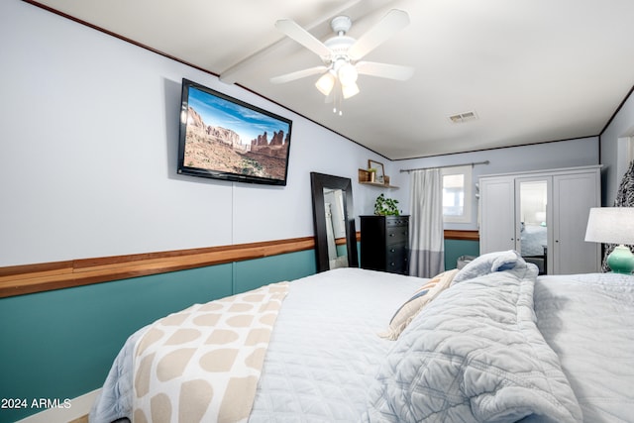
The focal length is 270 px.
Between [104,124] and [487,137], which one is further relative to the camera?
[487,137]

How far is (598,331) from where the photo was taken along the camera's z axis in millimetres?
824

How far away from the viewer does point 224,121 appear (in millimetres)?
2207

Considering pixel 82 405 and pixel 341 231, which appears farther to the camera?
pixel 341 231

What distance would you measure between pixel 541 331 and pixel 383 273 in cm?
161

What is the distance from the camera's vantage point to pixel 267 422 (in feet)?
2.48

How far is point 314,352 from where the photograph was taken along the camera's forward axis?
3.43 feet

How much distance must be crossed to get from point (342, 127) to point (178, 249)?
8.04ft

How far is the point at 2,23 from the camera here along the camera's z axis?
4.50 ft

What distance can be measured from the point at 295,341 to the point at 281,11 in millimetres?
1742

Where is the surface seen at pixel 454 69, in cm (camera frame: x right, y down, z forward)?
(107, -111, 208)

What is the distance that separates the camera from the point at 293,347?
1083 mm

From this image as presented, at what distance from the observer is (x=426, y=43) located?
1771 millimetres

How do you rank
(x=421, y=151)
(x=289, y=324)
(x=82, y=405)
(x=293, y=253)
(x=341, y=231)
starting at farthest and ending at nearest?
(x=421, y=151) → (x=341, y=231) → (x=293, y=253) → (x=82, y=405) → (x=289, y=324)

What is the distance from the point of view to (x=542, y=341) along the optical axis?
649 mm

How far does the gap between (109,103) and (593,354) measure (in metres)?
2.53

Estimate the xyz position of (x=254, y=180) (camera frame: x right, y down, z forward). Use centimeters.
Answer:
(-59, -29, 251)

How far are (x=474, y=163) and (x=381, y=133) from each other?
6.34 ft

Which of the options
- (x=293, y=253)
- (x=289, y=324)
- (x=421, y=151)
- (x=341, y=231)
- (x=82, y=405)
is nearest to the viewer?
(x=289, y=324)

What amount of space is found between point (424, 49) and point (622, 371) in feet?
6.31

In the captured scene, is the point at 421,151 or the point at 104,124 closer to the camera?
the point at 104,124

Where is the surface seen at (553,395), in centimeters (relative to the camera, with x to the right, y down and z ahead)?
(43, 34, 49)

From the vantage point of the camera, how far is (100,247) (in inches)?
65.7
